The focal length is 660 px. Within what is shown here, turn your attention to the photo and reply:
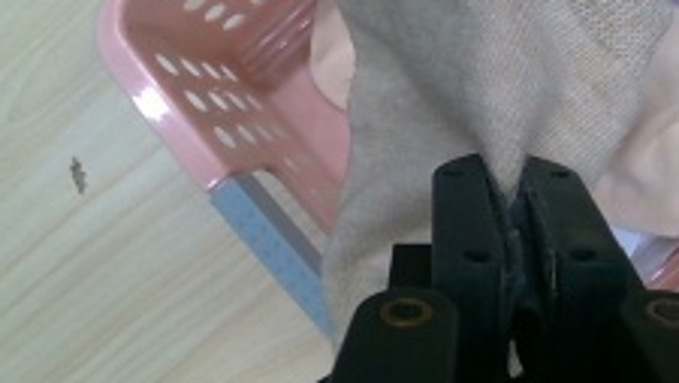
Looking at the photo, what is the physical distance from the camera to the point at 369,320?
2.84 inches

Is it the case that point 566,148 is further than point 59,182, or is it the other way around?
point 59,182

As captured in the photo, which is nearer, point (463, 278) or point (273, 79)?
point (463, 278)

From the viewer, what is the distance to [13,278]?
32.3 cm

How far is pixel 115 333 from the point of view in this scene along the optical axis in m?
0.313

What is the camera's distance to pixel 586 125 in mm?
121

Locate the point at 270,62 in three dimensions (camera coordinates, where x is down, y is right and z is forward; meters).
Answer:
(-0.055, -0.028, 0.282)

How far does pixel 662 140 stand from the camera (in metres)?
0.224

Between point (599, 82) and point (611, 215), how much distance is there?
133 millimetres

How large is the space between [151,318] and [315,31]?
147mm

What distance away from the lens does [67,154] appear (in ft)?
1.026

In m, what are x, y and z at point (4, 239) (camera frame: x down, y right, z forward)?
(0.022, -0.149, 0.323)

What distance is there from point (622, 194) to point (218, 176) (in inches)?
5.66

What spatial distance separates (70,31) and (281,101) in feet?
0.335

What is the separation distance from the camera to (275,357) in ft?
0.973

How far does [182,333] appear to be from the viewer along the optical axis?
30.6 centimetres

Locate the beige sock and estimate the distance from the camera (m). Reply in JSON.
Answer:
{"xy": [484, 10], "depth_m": 0.105}

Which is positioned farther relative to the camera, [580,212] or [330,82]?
[330,82]
